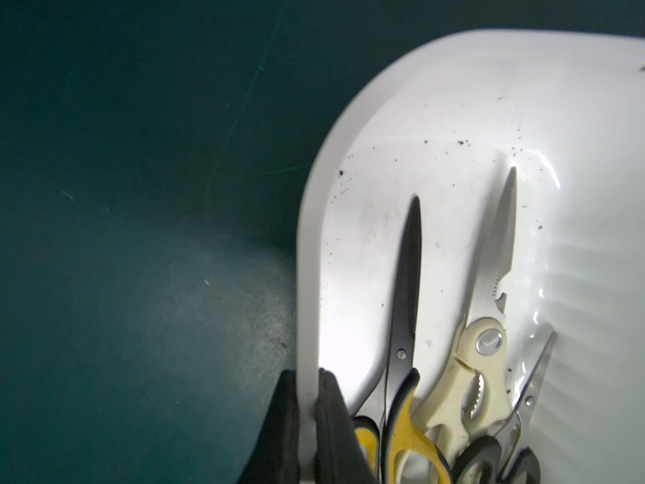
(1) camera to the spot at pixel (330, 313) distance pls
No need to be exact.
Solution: 6 inches
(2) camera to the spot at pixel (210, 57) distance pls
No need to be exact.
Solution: 5 inches
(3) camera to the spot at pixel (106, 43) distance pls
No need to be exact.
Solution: 4 inches
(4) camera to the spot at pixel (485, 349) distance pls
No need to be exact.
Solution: 6 inches
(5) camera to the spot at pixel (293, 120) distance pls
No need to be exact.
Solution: 5 inches
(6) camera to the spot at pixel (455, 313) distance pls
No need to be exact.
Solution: 6 inches
